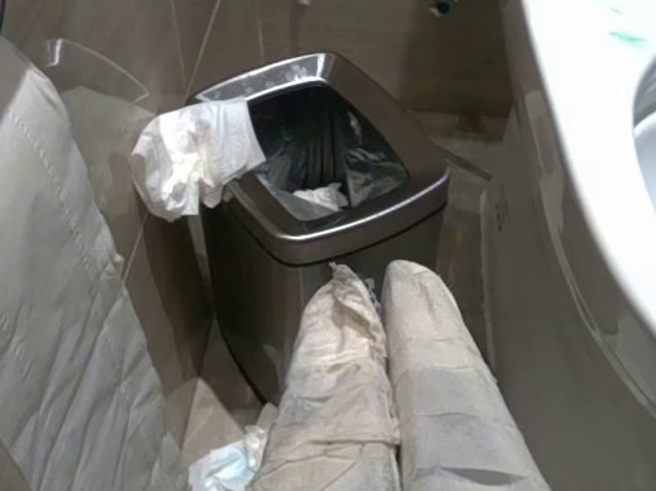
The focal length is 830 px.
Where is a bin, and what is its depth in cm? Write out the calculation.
Location: (340, 136)
Endpoints: (210, 271), (401, 106)
Span in the image = √((401 - 210)² + (271 - 106)²) = 252 px
True span ≈ 22.8 cm
Depth = focal length × true span / span in the image = 830 × 22.8 / 252 = 75.1 cm
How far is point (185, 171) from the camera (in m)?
0.68
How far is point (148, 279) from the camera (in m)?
0.72
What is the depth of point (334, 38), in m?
1.12
